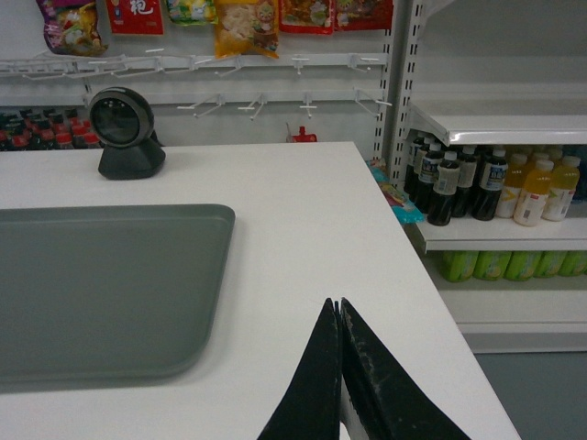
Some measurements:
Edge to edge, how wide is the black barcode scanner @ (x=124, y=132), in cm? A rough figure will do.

8 centimetres

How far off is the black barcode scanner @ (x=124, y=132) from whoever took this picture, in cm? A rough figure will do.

58 centimetres

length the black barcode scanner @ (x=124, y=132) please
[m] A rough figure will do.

0.14 metres

